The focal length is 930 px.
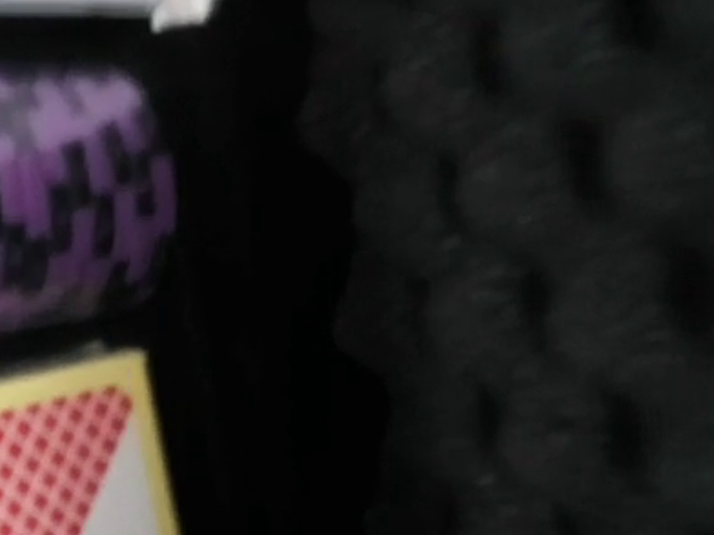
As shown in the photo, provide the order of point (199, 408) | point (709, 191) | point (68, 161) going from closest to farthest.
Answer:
1. point (709, 191)
2. point (68, 161)
3. point (199, 408)

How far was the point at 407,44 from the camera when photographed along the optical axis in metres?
0.13

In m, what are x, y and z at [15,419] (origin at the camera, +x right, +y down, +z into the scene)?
(-0.047, 0.021, 0.122)

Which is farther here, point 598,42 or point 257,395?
point 257,395

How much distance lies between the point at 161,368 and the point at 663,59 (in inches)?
3.36

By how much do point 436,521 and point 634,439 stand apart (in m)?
0.04

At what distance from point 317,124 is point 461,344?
1.65 inches

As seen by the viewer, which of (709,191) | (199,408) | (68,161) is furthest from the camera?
(199,408)

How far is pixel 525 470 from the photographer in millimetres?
125

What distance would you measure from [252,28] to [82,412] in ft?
0.21

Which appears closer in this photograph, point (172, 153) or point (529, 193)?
point (529, 193)

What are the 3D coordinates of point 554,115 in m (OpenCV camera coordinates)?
(0.024, -0.018, 0.111)

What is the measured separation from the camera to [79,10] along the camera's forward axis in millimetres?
138

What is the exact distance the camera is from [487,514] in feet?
0.44

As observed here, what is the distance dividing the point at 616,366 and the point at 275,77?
0.07m

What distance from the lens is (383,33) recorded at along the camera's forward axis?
13.4cm

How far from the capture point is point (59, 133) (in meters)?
0.12

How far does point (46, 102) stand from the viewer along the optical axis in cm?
12.3

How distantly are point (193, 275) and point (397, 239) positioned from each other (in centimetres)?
3.2

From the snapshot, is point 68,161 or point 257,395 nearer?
point 68,161

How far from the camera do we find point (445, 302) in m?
0.13

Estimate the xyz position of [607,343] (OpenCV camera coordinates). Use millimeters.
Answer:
(30, 9, 110)

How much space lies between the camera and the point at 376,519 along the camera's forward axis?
15.0cm
